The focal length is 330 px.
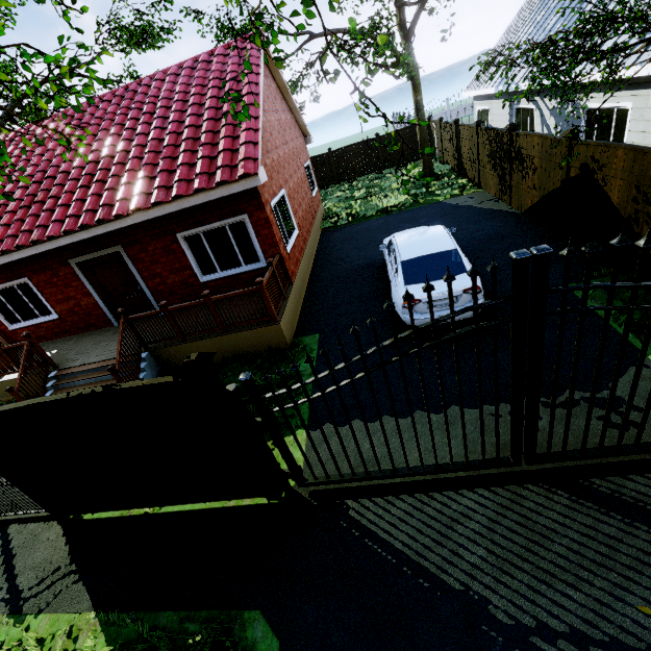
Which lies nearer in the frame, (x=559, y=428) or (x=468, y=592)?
(x=468, y=592)

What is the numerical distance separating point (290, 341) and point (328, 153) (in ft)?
63.4

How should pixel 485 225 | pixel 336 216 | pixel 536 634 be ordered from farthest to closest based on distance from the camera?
pixel 336 216, pixel 485 225, pixel 536 634

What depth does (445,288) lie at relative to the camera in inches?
249

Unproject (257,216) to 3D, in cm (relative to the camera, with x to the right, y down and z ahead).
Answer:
(-168, -272, 823)

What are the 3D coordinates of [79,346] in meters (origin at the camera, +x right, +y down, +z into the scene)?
(-7.22, 0.60, 9.75)

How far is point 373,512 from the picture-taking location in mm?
4353

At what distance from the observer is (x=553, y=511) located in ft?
12.5

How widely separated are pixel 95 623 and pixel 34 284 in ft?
30.7

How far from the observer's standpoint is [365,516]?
171 inches

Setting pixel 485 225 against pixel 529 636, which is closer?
pixel 529 636

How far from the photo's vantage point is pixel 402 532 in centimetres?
406

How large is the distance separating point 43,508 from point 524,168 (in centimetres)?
1383

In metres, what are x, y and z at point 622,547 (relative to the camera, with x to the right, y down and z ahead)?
(3.00, 2.24, 3.40)

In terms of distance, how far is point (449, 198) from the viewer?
14254mm

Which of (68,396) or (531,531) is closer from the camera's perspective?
(531,531)

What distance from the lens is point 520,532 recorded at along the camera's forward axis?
3.74 metres

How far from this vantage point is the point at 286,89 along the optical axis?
12597 millimetres

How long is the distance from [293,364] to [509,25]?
71.9 feet

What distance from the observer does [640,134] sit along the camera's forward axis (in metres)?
7.94

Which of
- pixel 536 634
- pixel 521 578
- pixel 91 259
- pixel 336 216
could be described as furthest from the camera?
pixel 336 216

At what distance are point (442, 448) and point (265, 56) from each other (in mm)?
5804

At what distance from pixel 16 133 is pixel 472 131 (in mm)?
17421
